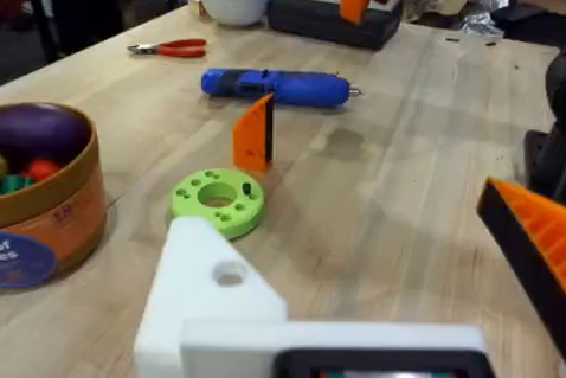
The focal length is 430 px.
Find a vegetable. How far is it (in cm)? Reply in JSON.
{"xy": [32, 130], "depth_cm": 35.3}
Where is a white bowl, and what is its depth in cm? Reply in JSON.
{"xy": [237, 11], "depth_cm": 81.2}
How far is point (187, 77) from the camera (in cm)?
66.7
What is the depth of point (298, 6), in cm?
80.6
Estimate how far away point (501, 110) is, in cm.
61.4
